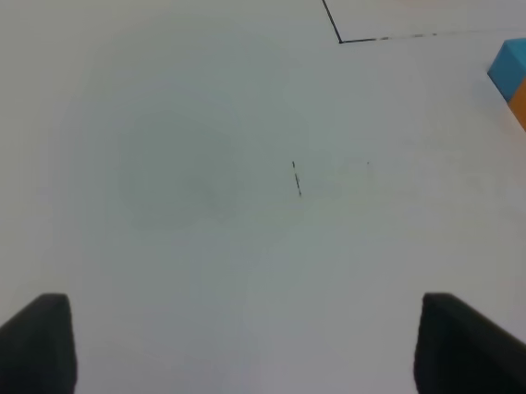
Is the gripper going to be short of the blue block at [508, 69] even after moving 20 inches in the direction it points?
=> No.
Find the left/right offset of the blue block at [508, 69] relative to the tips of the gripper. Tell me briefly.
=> Around 9.2 inches right.
